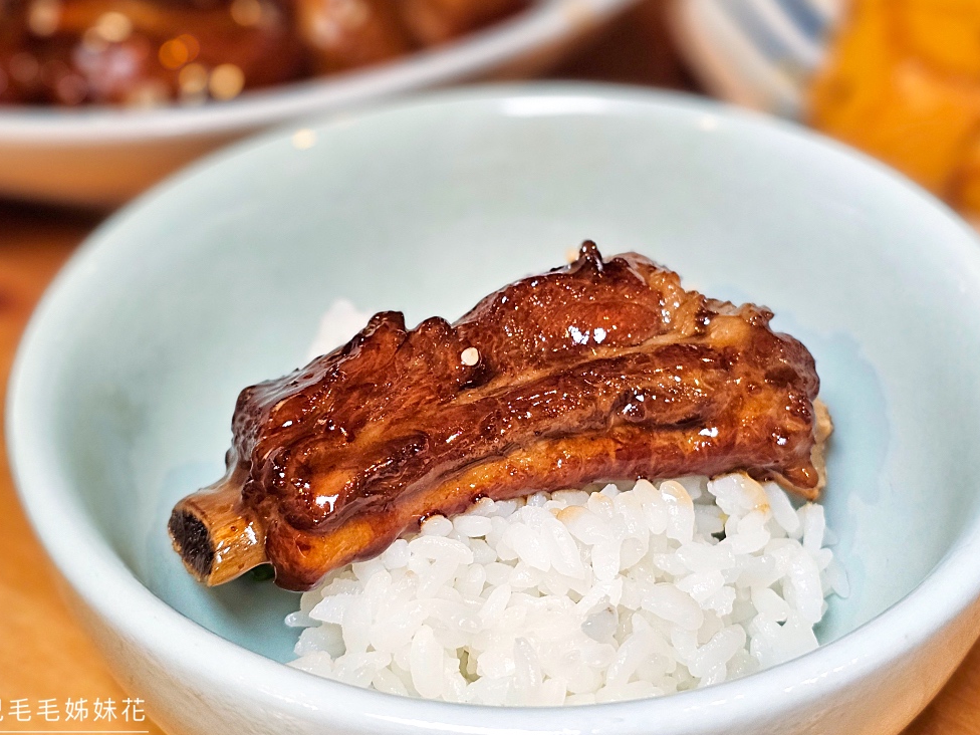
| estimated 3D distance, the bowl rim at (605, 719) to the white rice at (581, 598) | 28 millimeters |
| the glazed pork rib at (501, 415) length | 73 millimeters |
